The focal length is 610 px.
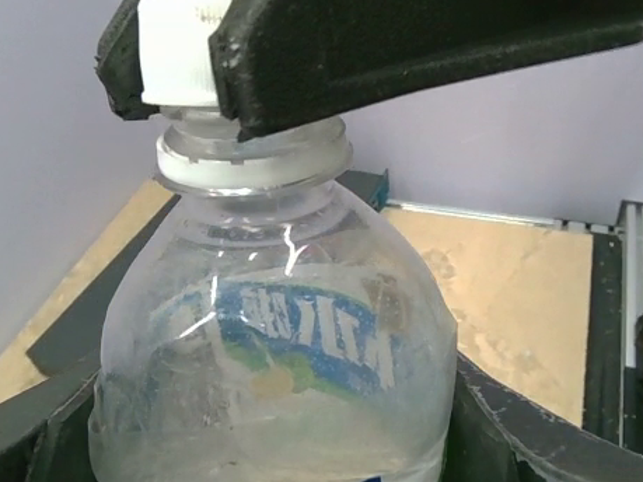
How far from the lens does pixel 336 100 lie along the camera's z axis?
82mm

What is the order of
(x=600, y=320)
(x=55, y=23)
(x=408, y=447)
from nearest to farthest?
(x=408, y=447) → (x=600, y=320) → (x=55, y=23)

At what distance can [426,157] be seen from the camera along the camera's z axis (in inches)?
34.54

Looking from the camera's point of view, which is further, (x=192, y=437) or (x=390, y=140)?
(x=390, y=140)

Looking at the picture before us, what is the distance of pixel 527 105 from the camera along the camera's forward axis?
0.767m

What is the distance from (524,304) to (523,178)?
0.202 metres

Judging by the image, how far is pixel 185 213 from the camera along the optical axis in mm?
97

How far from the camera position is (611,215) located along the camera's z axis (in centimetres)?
83.8

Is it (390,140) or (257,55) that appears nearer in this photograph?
(257,55)

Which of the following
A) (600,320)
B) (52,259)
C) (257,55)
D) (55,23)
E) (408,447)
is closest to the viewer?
(257,55)

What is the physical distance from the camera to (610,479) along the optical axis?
0.061 metres

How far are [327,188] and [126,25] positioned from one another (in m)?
0.041

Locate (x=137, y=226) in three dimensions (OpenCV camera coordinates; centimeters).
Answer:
(-28.5, -2.3, 93.5)

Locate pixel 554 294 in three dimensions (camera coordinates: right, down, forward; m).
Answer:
(0.283, 0.066, 0.736)

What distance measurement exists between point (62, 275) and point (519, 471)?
89.5cm

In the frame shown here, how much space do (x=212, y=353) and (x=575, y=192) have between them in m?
0.833

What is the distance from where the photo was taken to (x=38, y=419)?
0.086 m

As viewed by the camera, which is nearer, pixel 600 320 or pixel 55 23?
pixel 600 320

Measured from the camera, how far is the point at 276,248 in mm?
93

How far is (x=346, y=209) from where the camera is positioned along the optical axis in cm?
10.2

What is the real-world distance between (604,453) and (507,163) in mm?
804

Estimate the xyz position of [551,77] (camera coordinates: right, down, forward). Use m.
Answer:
(0.279, -0.198, 0.732)

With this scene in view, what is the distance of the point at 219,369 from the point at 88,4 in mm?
889
